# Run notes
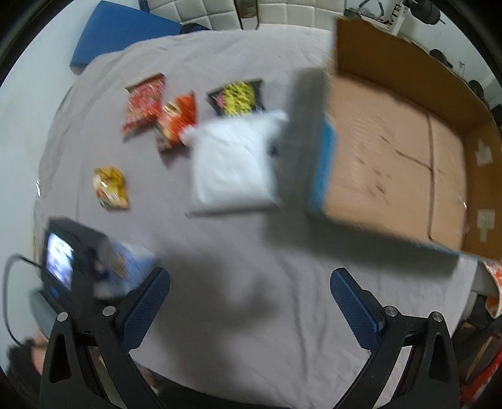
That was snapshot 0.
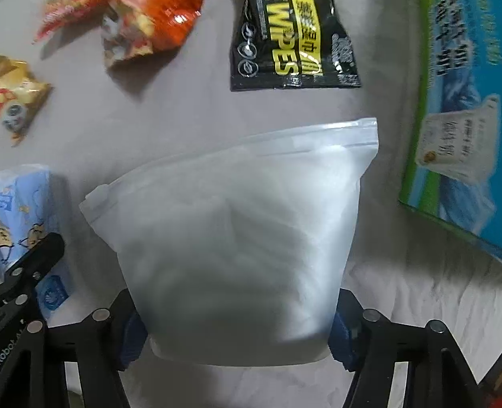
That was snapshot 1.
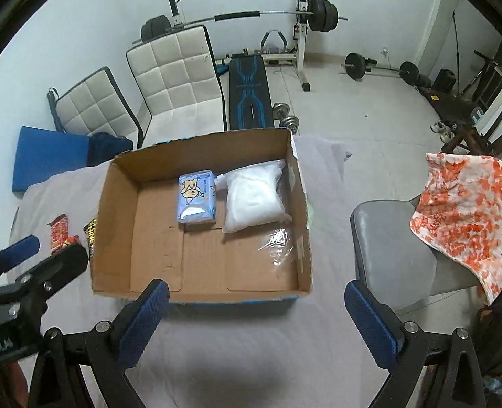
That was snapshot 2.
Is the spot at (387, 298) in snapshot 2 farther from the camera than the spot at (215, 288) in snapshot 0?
Yes.
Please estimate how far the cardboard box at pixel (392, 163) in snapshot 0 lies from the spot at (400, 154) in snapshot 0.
0.027 metres.
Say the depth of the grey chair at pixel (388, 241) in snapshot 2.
0.606 metres.
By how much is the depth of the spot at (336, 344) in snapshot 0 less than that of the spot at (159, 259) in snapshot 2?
0.131 metres.
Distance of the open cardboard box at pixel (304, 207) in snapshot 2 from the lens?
0.273 metres.
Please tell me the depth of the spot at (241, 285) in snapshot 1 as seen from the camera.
0.087 metres.
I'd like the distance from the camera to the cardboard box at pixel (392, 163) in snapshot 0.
0.225 metres.
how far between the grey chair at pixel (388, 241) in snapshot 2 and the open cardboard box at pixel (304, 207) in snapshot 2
0.531 metres.
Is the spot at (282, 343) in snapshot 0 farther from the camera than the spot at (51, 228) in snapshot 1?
Yes.
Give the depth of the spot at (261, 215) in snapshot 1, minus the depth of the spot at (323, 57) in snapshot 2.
-1.614 metres.
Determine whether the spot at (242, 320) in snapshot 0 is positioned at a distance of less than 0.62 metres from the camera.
Yes.
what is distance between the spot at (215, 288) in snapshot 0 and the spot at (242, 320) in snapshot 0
0.061 metres.
